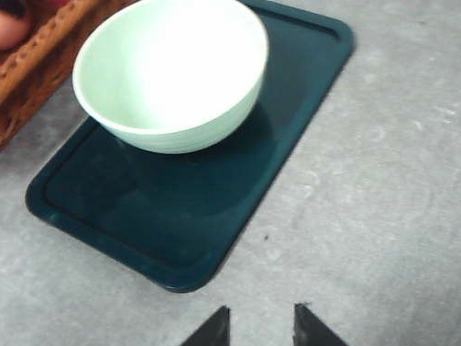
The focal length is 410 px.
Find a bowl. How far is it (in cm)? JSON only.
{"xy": [168, 73], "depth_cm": 33.3}
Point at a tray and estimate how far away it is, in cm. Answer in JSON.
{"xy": [166, 215], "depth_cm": 29.6}
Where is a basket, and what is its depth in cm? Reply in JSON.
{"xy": [31, 72], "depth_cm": 32.2}
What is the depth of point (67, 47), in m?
0.343
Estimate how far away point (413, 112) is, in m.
0.320
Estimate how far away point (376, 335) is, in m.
0.250
